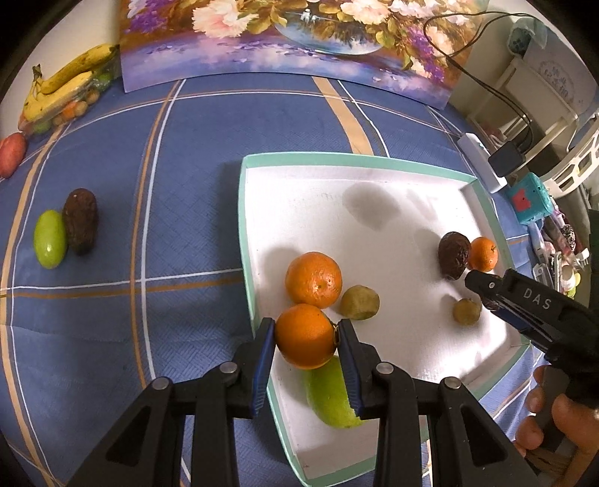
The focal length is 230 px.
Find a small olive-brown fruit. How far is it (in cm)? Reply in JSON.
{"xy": [359, 302], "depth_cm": 14.3}
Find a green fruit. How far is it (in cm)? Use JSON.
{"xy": [330, 393], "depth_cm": 11.3}
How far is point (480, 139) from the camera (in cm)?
38.3
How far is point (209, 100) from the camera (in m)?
0.205
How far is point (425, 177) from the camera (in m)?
0.218
